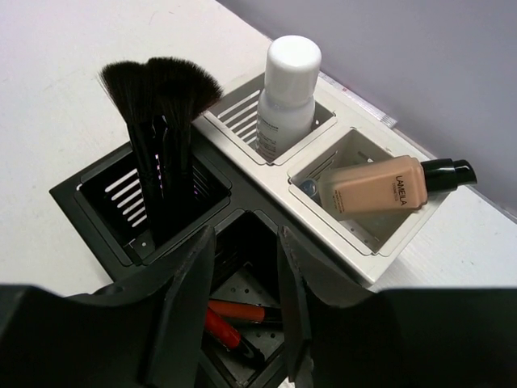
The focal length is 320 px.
Asked to hand over the right-hand one of the two as seen in the picture, which would you give, the white-capped bottle at pixel (286, 107) or the square tan bottle at pixel (397, 183)?
1. the white-capped bottle
2. the square tan bottle
-> 2.
Would moving the white-capped bottle at pixel (286, 107) a bit to the right, as the camera sees it, bring it sideways closer to the square tan bottle at pixel (397, 183)?
1. yes
2. no
-> 1.
If this photo were flipped upside down, would the white-capped bottle at pixel (286, 107) appear above the square tan bottle at pixel (397, 183)?
1. no
2. yes
-> 1.
